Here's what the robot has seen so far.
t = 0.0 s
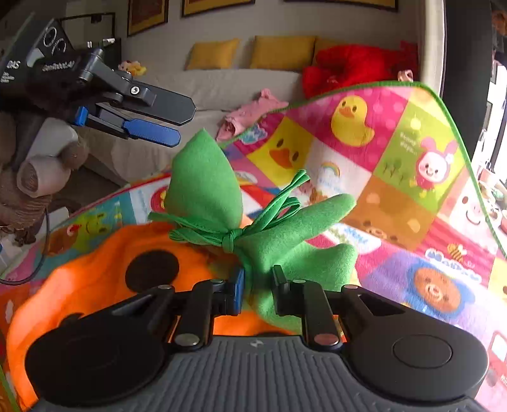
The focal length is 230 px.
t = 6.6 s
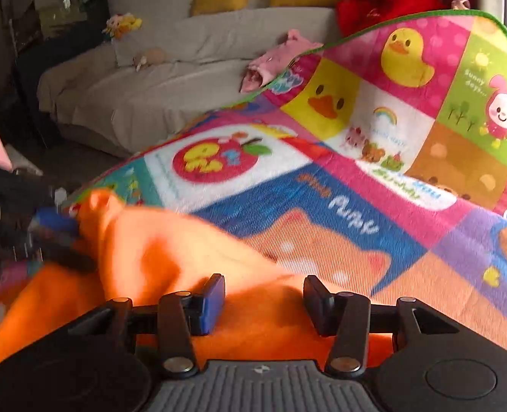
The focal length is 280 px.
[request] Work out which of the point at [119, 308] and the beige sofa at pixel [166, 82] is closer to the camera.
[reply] the point at [119, 308]
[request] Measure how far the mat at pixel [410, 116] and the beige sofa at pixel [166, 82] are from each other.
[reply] 1.002 meters
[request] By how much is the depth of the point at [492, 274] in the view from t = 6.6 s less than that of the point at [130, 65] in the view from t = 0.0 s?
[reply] 1.547 meters
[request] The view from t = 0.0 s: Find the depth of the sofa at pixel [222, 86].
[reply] 1.327 meters
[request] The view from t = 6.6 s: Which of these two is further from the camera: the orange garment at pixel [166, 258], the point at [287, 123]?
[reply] the point at [287, 123]
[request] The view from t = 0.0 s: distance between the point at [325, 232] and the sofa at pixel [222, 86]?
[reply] 1.325 meters
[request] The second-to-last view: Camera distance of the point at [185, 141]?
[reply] 0.918 meters
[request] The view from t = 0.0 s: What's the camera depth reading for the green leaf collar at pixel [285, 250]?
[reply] 0.143 meters
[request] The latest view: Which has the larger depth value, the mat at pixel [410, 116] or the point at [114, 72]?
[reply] the point at [114, 72]
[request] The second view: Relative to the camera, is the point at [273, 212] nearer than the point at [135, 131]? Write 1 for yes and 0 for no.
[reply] 1
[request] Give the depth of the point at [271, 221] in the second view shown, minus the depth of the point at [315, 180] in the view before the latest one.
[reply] -0.306 meters
